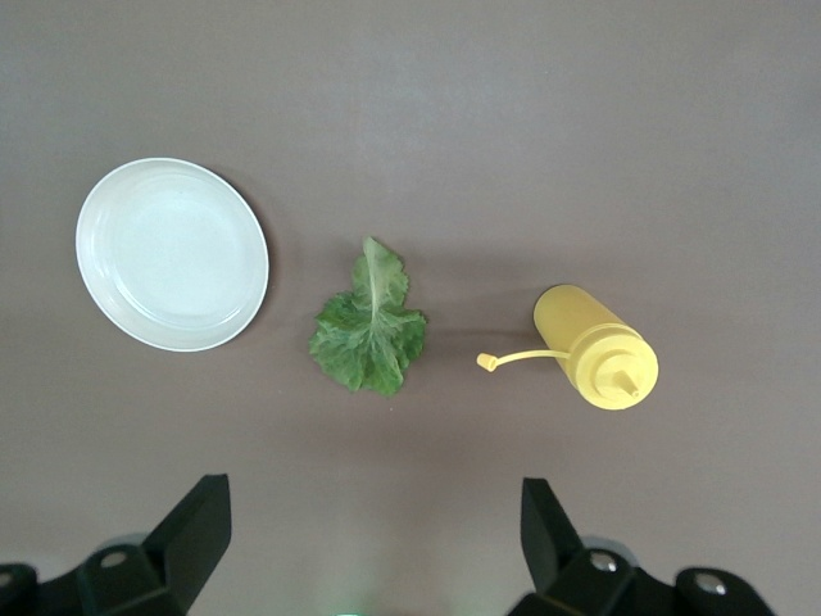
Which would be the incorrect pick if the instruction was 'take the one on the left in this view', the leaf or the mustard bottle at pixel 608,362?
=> the mustard bottle
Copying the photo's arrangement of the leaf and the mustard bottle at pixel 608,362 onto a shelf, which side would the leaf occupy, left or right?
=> left
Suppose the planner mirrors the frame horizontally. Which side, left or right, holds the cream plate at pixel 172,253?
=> right
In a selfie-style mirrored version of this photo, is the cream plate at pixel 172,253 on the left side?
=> no
